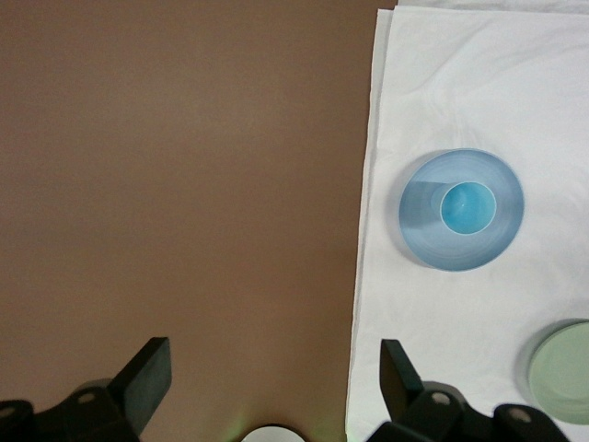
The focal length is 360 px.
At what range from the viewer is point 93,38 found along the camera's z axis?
55.4cm

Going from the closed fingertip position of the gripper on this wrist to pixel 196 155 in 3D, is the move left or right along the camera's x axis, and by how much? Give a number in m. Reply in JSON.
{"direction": "left", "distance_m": 0.155}

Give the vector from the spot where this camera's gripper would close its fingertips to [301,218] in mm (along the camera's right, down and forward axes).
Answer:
(17, -73, 432)

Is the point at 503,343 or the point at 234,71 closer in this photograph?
the point at 234,71

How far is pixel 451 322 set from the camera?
62.0 cm

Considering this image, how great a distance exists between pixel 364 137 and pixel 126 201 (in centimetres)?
41.0

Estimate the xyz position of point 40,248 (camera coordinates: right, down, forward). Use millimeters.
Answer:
(-452, 41, 620)

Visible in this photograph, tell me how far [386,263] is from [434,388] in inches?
19.80

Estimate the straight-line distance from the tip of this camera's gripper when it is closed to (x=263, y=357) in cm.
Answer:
51.5

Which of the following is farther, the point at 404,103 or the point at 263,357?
the point at 263,357

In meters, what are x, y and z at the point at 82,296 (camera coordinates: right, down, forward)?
(-0.386, 0.129, 0.635)

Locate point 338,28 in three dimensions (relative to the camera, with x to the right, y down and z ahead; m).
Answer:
(0.062, -0.299, 0.538)

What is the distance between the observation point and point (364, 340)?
0.631 meters

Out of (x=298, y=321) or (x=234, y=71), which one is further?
(x=298, y=321)

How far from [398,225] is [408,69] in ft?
0.799

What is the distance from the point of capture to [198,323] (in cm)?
63.7

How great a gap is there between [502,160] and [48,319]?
829mm

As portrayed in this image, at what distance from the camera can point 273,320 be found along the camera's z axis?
2.070ft

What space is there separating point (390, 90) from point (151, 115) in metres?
0.383

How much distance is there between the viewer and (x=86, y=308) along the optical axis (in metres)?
0.639

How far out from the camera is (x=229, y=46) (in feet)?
1.802

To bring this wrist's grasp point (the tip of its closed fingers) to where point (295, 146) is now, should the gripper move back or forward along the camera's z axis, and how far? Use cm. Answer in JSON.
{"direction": "forward", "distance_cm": 41.0}

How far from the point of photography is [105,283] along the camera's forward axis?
62.9 centimetres

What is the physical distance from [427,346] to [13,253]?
2.461 feet

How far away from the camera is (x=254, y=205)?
59.5 cm
